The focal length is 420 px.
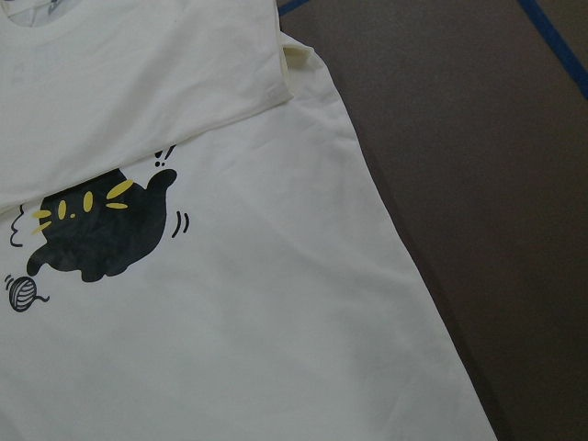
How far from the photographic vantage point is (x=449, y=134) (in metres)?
0.295

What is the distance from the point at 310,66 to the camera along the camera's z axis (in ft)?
1.139

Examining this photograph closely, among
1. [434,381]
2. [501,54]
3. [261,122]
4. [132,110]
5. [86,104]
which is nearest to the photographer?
[434,381]

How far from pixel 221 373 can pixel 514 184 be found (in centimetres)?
23.3

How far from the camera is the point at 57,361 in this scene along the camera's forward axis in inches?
13.49

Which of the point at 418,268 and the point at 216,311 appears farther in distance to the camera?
the point at 216,311

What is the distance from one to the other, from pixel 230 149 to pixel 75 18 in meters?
0.274

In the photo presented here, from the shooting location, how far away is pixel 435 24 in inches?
12.72

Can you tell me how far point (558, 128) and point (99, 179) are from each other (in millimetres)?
366

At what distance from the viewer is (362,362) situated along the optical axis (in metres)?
0.270

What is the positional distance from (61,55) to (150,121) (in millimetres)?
170

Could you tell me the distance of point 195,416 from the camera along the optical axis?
11.55 inches

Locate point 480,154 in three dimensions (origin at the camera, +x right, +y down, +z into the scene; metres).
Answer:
(0.124, -0.043, 0.285)

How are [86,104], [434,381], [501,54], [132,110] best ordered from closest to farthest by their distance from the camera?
[434,381] → [501,54] → [132,110] → [86,104]

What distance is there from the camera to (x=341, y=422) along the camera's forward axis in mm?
264

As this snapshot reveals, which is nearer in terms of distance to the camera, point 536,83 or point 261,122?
point 536,83

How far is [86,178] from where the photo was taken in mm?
388

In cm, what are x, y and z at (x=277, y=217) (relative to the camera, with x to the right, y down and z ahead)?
(-1.3, -0.1, 31.8)

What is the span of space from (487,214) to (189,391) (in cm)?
23.5

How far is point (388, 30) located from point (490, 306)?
8.68 inches

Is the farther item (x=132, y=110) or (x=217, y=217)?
(x=132, y=110)

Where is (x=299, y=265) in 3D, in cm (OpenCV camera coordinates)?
(0.3, 3.3, 30.1)

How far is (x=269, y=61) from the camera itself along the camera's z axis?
354mm
